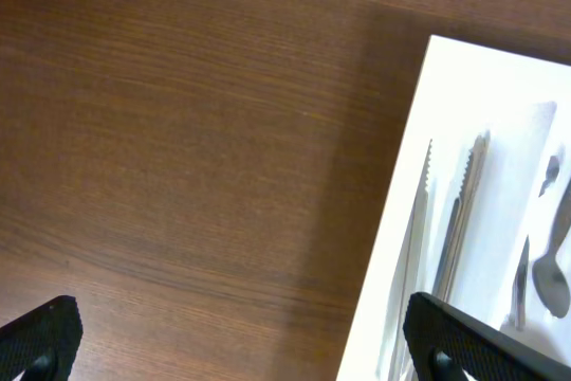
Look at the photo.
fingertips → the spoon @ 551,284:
30.1 centimeters
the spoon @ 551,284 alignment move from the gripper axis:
24.2 centimeters to the right and 11.2 centimeters down
